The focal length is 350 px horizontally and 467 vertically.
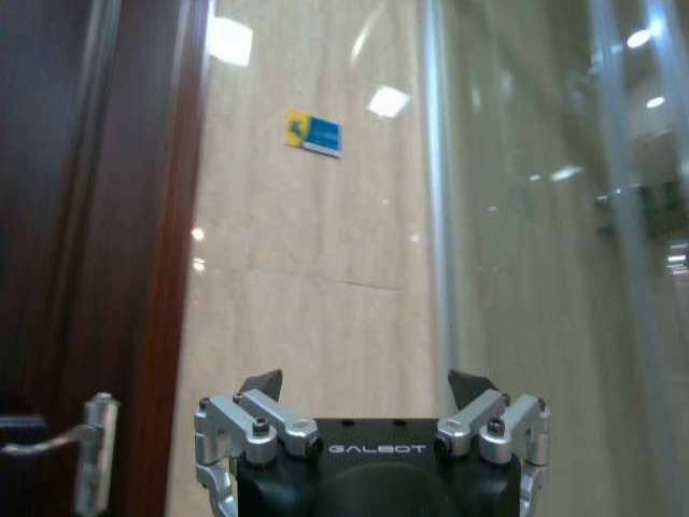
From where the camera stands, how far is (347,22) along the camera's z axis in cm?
84.3

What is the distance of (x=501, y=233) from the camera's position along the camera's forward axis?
64.9 centimetres

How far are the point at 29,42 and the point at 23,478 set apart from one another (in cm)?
60.2

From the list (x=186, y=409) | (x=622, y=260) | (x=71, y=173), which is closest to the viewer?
(x=622, y=260)

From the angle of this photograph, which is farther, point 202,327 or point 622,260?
point 202,327

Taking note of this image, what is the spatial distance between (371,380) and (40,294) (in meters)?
0.601

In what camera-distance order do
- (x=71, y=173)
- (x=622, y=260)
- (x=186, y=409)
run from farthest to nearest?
1. (x=71, y=173)
2. (x=186, y=409)
3. (x=622, y=260)

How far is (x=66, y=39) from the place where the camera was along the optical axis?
2.306 ft

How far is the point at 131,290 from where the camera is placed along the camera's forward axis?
64.6cm

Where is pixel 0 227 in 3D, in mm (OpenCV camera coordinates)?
(-603, -48, 606)

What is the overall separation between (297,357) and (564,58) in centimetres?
58.1

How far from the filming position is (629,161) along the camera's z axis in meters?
0.452

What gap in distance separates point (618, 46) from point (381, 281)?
46.8 centimetres

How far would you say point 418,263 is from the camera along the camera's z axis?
0.775 metres

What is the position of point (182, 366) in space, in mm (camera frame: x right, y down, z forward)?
(-267, 124, 564)

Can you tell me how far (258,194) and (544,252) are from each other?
50.5 cm

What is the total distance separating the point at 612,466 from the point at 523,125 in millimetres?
422

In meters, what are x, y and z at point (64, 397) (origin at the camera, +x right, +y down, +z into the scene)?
(-0.478, 0.169, 0.585)

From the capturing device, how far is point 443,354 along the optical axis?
728 mm

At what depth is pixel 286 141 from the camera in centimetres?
71.6

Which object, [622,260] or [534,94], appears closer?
[622,260]

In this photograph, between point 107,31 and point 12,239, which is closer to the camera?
point 12,239

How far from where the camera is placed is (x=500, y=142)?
67.3 centimetres
